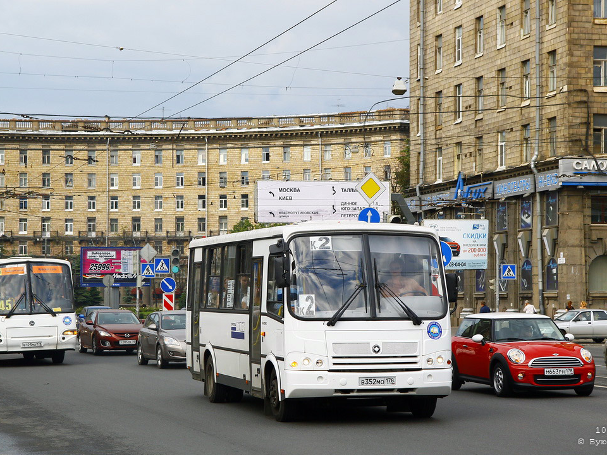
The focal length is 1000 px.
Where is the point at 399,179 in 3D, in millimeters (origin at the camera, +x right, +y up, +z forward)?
(7069, 3522, 73639)

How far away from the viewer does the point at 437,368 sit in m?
12.6

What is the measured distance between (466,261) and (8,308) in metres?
23.6

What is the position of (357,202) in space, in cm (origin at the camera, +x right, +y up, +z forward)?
(254, 117, 4685)

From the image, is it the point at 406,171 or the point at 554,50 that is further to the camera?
the point at 406,171

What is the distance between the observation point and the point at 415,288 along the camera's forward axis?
12.8m

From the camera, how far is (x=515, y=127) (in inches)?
1908

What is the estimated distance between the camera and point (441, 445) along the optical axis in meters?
10.6

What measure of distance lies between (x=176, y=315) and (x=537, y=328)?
11692mm

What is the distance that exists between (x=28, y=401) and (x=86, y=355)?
16196 millimetres

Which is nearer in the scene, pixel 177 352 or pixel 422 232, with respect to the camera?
pixel 422 232

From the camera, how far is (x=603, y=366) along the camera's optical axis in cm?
2642

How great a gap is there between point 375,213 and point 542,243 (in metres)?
26.1

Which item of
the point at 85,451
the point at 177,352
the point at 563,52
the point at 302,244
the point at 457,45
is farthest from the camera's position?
the point at 457,45

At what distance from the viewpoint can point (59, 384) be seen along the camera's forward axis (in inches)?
788

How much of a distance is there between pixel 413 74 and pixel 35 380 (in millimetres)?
41527

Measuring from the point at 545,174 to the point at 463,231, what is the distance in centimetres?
470

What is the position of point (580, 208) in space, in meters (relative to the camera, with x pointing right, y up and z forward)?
(12.36, 0.83, 44.59)

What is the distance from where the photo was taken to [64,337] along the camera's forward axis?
26.4 m

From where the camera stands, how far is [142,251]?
117 ft

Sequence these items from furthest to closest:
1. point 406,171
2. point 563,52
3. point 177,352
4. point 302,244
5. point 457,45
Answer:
point 406,171 > point 457,45 > point 563,52 > point 177,352 > point 302,244

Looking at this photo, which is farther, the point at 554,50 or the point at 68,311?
the point at 554,50

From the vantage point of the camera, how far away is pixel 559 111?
45022 millimetres
